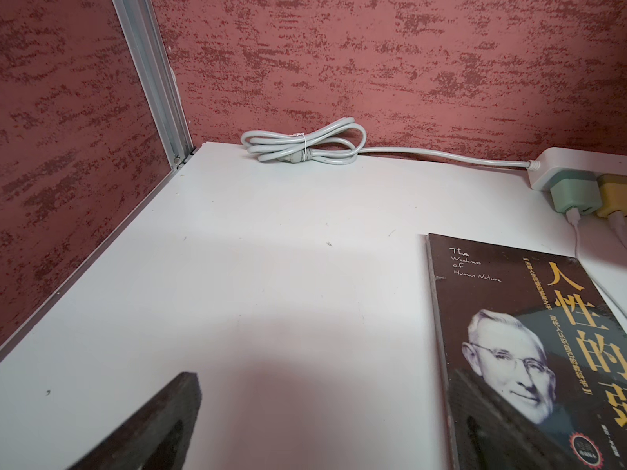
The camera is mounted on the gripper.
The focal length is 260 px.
What is the Euclidean distance from the gripper fingertips to the power strip in cm?
41.3 centimetres, roughly.
